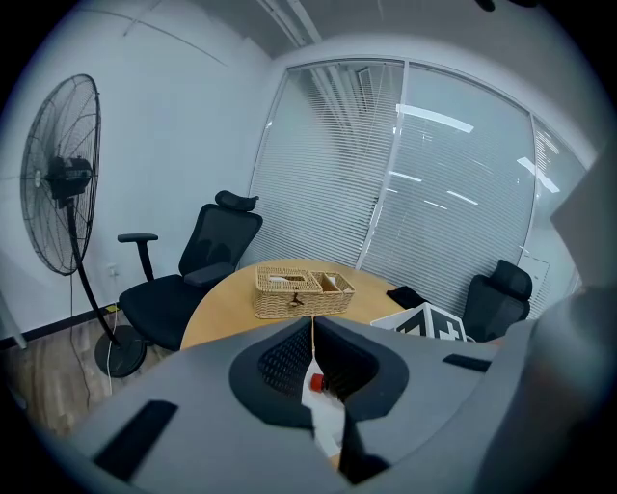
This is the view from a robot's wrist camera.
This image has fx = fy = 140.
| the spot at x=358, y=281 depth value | 0.72 m |
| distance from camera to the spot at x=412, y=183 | 0.70 m |
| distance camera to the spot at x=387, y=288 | 0.71 m |
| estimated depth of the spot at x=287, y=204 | 1.06 m |
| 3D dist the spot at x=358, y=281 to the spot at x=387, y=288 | 0.17 m |
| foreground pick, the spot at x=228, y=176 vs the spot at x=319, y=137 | the spot at x=319, y=137 |
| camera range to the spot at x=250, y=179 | 1.18 m |
